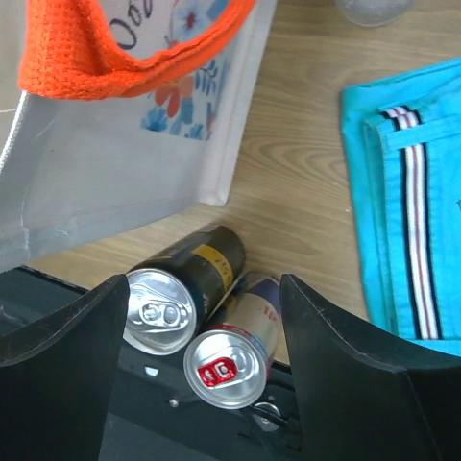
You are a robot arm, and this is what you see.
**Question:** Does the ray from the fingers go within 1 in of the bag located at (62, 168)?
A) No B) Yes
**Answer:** A

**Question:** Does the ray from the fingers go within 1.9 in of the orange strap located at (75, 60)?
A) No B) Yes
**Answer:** A

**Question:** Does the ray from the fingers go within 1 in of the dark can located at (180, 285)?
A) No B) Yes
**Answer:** A

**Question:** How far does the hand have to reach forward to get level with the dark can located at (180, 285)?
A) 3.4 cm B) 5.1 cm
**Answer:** A

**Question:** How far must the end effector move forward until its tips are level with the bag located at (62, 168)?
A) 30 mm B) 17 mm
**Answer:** A

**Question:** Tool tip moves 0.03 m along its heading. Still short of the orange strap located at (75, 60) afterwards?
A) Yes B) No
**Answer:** B

